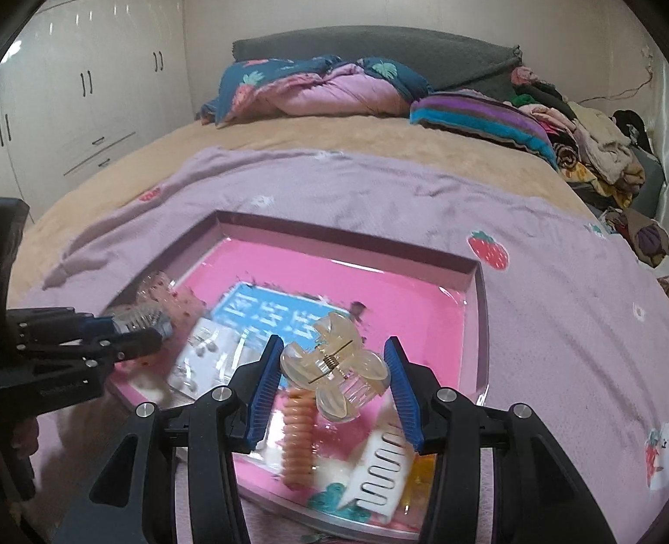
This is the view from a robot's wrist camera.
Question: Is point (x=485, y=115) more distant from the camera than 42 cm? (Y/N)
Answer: Y

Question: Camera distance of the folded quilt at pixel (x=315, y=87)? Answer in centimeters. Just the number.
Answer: 95.2

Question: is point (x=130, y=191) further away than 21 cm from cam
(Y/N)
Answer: Y

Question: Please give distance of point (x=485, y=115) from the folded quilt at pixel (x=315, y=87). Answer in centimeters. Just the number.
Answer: 70.5

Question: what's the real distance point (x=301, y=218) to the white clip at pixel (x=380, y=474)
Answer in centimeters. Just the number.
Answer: 28.7

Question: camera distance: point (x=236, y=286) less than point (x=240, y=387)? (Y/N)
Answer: N

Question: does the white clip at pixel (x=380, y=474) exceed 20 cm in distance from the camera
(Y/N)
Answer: N

